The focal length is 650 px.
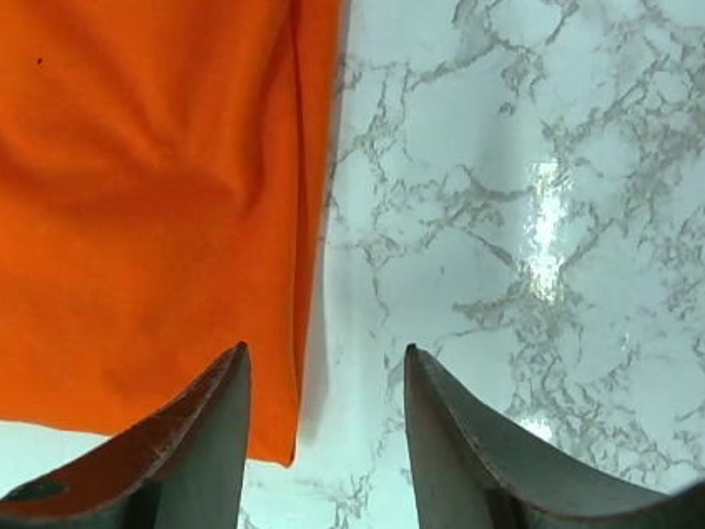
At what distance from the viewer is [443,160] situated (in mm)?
177

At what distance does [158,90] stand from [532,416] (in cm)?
13.7

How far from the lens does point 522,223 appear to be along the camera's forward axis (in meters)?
0.177

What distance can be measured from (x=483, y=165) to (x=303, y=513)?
12.2 cm

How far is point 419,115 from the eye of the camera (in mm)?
175

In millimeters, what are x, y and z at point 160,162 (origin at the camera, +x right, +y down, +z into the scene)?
(-51, -27, 173)

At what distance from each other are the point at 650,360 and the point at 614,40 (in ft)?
0.279

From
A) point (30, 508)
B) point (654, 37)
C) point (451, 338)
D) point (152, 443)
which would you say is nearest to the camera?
point (30, 508)

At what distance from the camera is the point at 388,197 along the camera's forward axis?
181 millimetres

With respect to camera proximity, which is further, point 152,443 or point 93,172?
point 93,172

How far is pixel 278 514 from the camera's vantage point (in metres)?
0.208

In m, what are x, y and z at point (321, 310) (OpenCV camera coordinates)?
(-0.009, 0.013, 0.191)

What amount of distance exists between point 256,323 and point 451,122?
0.076 meters

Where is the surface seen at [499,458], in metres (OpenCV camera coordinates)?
(0.019, 0.025, 0.085)

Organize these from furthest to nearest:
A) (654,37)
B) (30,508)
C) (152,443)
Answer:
(654,37) → (152,443) → (30,508)

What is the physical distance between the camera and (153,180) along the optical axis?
0.173 metres

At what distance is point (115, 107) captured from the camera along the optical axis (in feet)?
0.560

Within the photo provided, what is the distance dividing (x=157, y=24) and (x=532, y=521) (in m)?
0.153

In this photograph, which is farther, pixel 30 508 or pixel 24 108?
pixel 24 108

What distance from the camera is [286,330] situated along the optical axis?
18.2cm

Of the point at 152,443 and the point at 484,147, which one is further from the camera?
the point at 484,147

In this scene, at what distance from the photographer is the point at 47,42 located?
16.9cm

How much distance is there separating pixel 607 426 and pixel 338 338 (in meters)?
0.081
